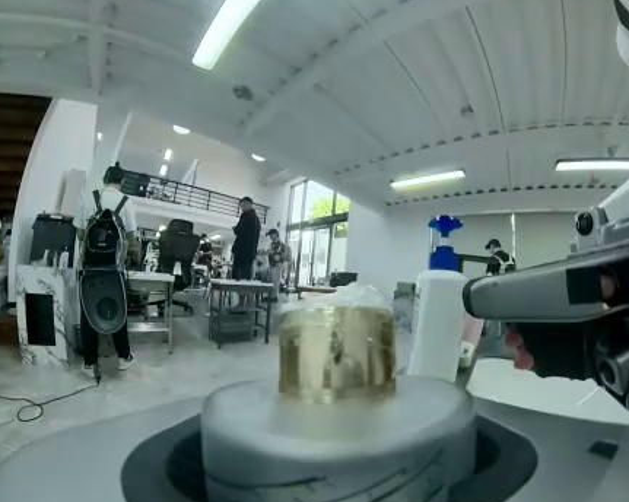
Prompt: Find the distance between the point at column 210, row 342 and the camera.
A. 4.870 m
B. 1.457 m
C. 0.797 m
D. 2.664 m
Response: D. 2.664 m

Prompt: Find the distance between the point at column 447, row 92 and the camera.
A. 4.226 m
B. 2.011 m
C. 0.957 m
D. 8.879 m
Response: B. 2.011 m

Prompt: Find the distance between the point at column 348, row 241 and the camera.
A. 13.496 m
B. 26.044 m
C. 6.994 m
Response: C. 6.994 m

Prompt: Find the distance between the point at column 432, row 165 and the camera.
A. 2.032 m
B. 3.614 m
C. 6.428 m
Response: B. 3.614 m

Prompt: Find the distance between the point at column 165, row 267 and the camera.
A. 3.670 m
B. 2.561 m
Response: B. 2.561 m

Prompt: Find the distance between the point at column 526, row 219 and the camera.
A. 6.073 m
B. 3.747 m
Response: B. 3.747 m

